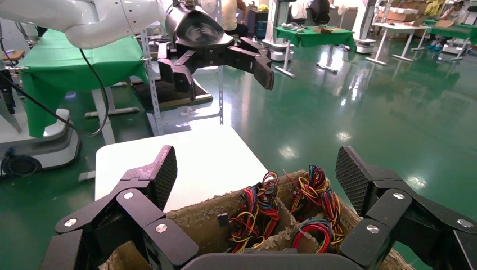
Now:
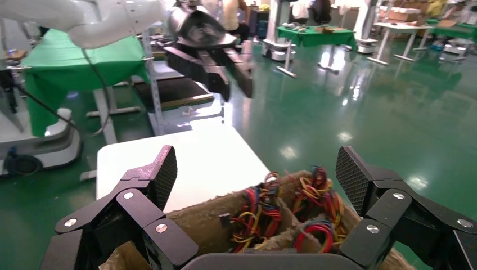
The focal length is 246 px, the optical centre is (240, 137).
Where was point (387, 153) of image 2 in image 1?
[385, 153]
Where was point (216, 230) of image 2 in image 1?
[215, 230]
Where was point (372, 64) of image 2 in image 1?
[371, 65]
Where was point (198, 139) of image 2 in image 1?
[198, 139]
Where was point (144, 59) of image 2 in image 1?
[143, 59]
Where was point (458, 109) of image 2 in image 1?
[456, 109]
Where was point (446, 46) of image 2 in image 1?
[444, 46]
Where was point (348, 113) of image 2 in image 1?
[347, 113]
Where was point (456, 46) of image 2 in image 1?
[454, 46]
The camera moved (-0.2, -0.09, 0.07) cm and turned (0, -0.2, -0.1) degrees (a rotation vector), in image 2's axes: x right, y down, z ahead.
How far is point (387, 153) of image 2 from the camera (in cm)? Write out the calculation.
Same point in image 1: (385, 153)
Lens distortion: small
With the camera's turn undone = (385, 153) rotated by (0, 0.2, 0.1) degrees = (386, 153)
Disparity in x = 386 − 387 = -1 px, too small to triangulate
Depth by eye ≈ 216.7 cm
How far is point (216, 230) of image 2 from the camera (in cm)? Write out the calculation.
Same point in image 1: (215, 230)
Lens distortion: small
With the camera's turn undone = (215, 230) rotated by (0, 0.2, 0.1) degrees = (216, 230)
Disparity in x = 216 − 216 = 0 px, too small to triangulate
Depth by eye ≈ 44.4 cm
